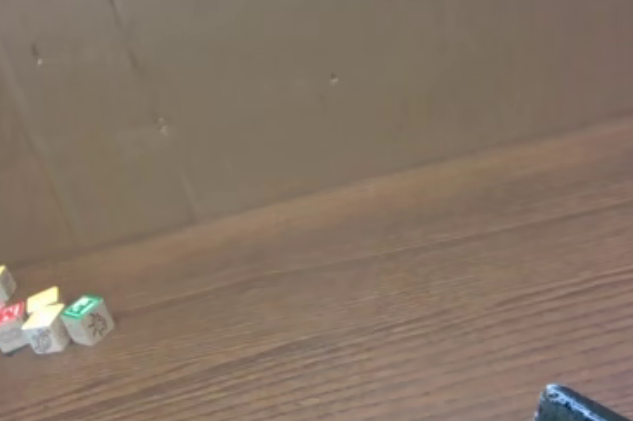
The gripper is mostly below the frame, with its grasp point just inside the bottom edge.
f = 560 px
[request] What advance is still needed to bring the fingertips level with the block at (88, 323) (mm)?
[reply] Approx. 325mm
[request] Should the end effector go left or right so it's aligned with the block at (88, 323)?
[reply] Left
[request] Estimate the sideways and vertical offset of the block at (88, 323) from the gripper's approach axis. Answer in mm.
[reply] Left by 149mm; down by 218mm
